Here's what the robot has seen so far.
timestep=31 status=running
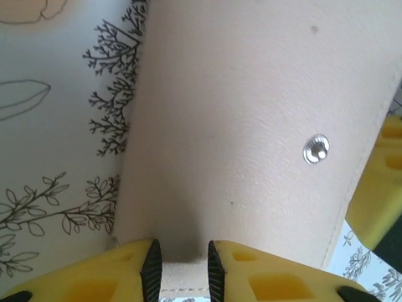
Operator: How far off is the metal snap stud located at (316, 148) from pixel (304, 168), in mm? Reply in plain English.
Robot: I get 7 mm.
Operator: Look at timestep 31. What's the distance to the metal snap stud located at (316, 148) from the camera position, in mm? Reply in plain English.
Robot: Somewhere near 97 mm.
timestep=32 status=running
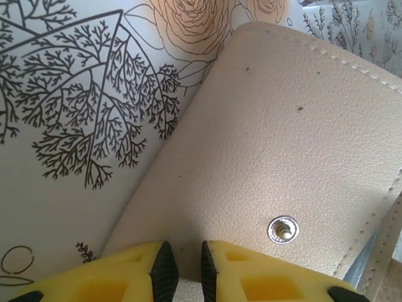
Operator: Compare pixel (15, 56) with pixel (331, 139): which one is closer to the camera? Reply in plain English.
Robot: Pixel (15, 56) is closest.
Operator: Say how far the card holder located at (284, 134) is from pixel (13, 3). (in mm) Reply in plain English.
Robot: approx 73 mm
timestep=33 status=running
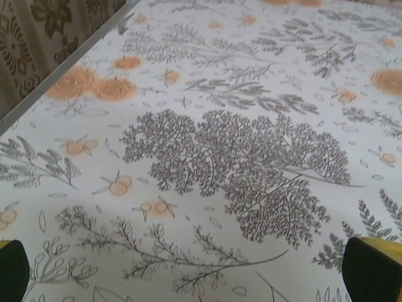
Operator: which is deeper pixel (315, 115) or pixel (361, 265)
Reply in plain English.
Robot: That's pixel (315, 115).
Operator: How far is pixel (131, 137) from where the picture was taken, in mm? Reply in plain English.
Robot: Looks like 232 mm.
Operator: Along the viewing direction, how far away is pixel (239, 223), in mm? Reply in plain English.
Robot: Roughly 193 mm.
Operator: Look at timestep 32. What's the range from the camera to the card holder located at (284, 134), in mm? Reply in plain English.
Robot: 91 mm, roughly.
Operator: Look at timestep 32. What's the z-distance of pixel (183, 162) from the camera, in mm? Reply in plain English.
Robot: Maybe 92 mm.
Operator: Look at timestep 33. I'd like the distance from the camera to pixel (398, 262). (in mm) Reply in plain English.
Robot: 76 mm or so.
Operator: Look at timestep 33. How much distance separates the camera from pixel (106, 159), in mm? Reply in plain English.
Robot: It's 218 mm away.
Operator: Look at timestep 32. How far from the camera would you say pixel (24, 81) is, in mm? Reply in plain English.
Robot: Estimated at 70 mm.
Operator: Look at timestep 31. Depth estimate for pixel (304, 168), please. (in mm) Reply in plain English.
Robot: 98 mm or so.
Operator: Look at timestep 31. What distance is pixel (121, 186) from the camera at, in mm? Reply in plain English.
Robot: It's 94 mm away.
